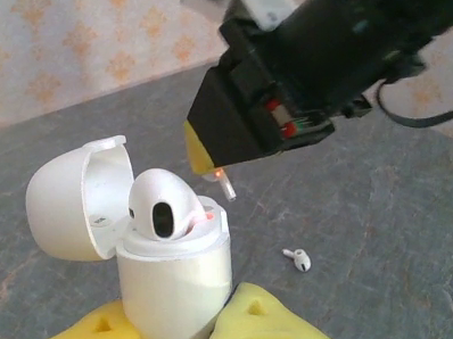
Q1. From the viewpoint of the camera, is the lid to the right or left of the earbud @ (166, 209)?
A1. left

Q2. Does the earbud come in wider than 0.03 meters? Answer yes or no.
A2. no

